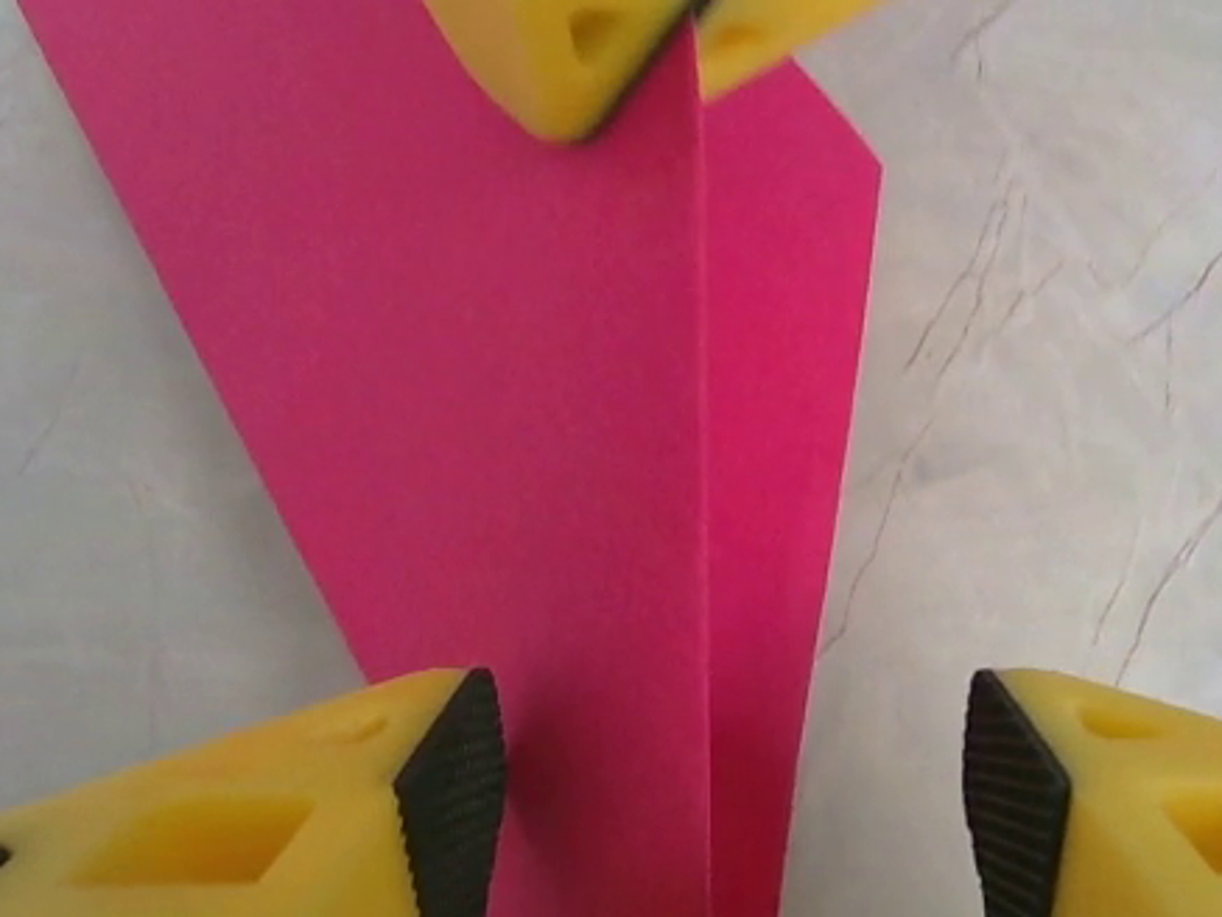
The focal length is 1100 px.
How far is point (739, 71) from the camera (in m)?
0.09
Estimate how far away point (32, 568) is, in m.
0.13
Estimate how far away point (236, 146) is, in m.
0.14
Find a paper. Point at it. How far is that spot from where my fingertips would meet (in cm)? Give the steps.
Where the fingertips would meet: at (731, 732), depth ~ 9.3 cm
Paper: at (535, 381), depth ~ 10.3 cm
Forward = object depth - fingertip depth = 10.3 - 9.3 = 1.0 cm
Right of the fingertips ~ -1.8 cm
Down from the fingertips ~ -2.9 cm
Straight-line distance = sqrt(forward**2 + right**2 + down**2) = sqrt(1.0**2 + (-1.8)**2 + (-2.9)**2) = 3.6 cm
